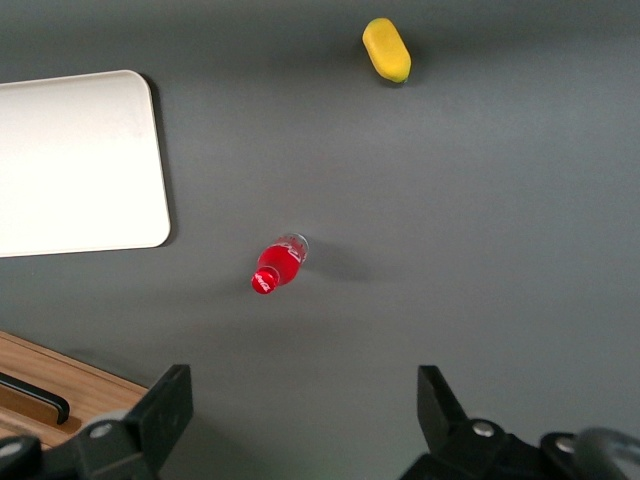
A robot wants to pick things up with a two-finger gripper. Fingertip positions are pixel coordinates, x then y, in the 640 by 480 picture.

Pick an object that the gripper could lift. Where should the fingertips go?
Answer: [[365, 68], [406, 42]]

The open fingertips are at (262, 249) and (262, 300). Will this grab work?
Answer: Yes

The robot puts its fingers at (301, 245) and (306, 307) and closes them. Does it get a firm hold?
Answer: No

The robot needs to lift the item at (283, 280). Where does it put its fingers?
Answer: [[256, 249], [295, 293]]

